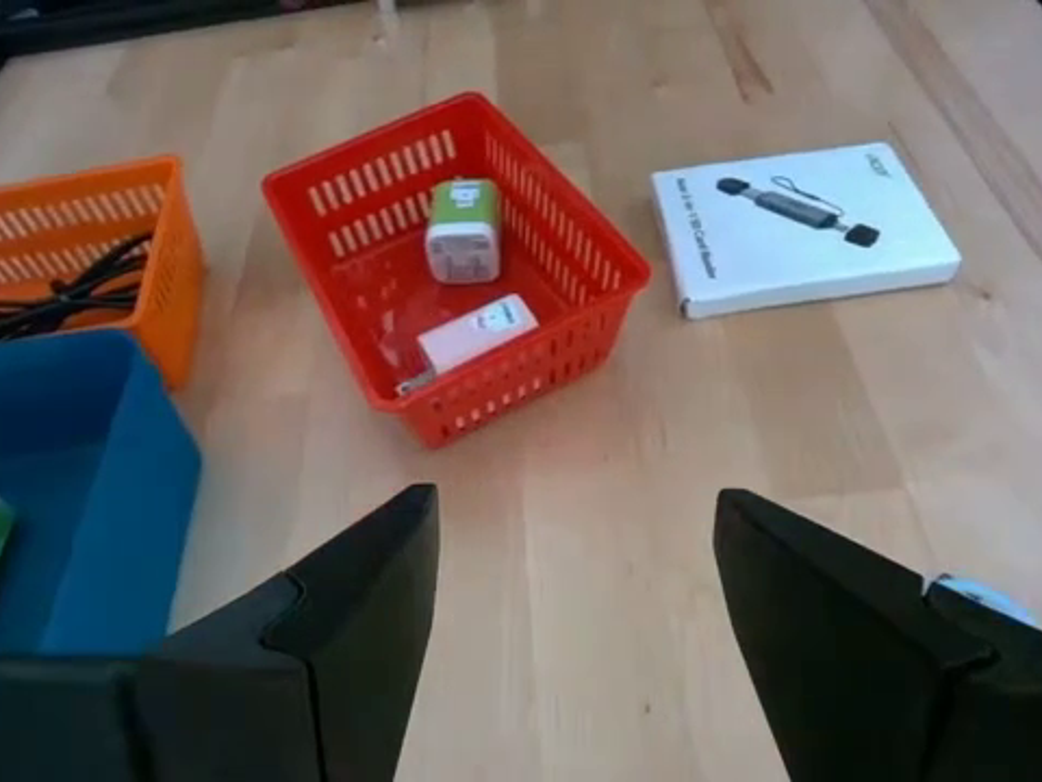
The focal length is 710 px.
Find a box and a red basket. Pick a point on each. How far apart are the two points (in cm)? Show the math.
Box: pixel (804, 226), depth ~ 31.8 cm
Red basket: pixel (350, 196), depth ~ 34.2 cm
Gap in the image plane ~ 21.2 cm
Depth gap = 34.2 - 31.8 = 2.4 cm
Distance = sqrt(gap in the image plane**2 + depth gap**2) = sqrt(21.2**2 + 2.4**2) = 21.3 cm
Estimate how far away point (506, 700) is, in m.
0.232
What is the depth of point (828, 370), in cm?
29.0
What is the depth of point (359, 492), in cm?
28.5
